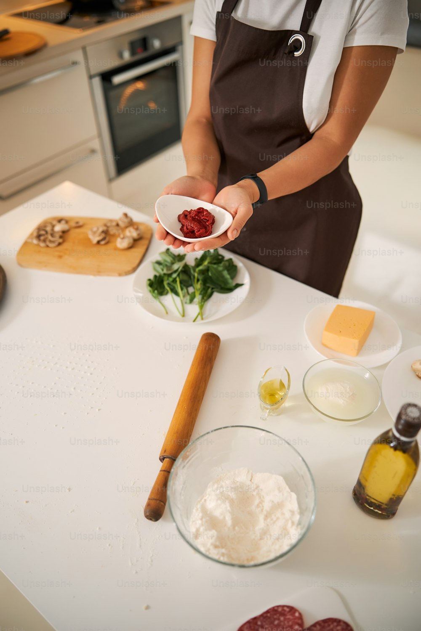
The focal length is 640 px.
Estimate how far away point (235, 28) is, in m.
1.255
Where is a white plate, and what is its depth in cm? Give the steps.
Location: (191, 311)
Edge pixels: (134, 295), (248, 292)
Apparent size = √((248 − 134)² + (295 − 292)²) = 114 px
Physical size ≈ 21.9 cm
Depth = focal length × physical size / apparent size = 640 × 21.9 / 114 = 122.9 cm
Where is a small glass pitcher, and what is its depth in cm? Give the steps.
Location: (273, 391)
Edge pixels: (265, 420), (280, 366)
Apparent size = √((280 − 265)² + (420 − 366)²) = 56 px
Physical size ≈ 9.2 cm
Depth = focal length × physical size / apparent size = 640 × 9.2 / 56 = 105.1 cm
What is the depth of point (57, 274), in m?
1.331
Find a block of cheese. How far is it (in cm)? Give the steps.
Location: (347, 329)
Edge pixels: (329, 348), (367, 310)
Apparent size = √((367 − 329)² + (348 − 310)²) = 54 px
Physical size ≈ 9.5 cm
Depth = focal length × physical size / apparent size = 640 × 9.5 / 54 = 112.6 cm
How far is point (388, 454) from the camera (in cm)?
84.1
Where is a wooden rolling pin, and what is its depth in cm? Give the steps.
Location: (182, 420)
Edge pixels: (150, 518), (212, 333)
Apparent size = √((212 − 150)² + (518 − 333)²) = 195 px
Physical size ≈ 31.0 cm
Depth = focal length × physical size / apparent size = 640 × 31.0 / 195 = 101.7 cm
